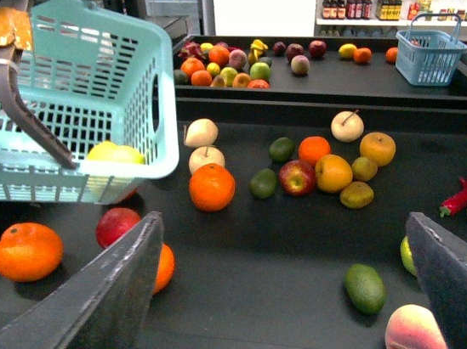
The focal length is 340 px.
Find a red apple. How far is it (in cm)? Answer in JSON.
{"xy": [297, 176], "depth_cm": 73.1}
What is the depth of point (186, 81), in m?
1.346
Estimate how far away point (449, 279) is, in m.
0.083
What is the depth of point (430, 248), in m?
0.090
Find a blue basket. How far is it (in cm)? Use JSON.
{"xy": [429, 56], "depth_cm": 134.0}
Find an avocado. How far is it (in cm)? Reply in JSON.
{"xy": [365, 286], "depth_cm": 51.3}
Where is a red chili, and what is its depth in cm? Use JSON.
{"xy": [458, 195], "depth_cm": 73.5}
